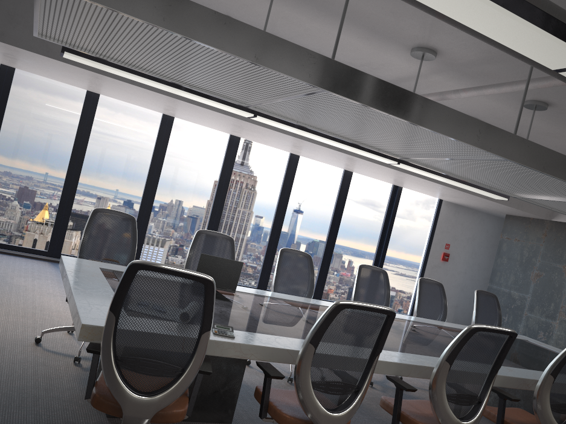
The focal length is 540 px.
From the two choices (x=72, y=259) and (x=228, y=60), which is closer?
(x=228, y=60)

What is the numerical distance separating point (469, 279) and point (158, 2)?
10053mm

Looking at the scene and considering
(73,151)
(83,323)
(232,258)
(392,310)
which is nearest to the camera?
(83,323)

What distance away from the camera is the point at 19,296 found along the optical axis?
555 cm

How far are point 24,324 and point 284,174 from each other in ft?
17.9

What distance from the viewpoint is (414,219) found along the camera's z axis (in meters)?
10.6

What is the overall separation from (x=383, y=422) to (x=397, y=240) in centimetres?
628

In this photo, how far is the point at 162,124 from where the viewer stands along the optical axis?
8.38 metres

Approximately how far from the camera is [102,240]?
469cm

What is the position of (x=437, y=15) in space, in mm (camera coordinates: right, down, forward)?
(873, -1110, 3042)

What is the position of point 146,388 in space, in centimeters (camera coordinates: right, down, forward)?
(-64, 83, 250)

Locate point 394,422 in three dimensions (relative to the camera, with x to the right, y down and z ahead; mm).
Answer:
(707, 1331, 3374)

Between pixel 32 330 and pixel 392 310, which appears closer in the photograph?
pixel 392 310

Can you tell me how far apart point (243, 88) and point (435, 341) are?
2.69 metres

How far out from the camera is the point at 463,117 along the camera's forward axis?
3749 millimetres

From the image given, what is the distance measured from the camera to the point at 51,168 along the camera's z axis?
7.78 m

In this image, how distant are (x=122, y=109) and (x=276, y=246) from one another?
136 inches

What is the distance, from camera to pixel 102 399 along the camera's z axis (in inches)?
98.5

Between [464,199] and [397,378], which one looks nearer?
[397,378]

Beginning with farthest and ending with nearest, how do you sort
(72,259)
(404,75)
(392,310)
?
1. (404,75)
2. (72,259)
3. (392,310)

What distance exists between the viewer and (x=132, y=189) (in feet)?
27.2

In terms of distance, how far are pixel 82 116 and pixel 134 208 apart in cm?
156

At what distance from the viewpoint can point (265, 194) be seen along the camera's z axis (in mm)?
9263
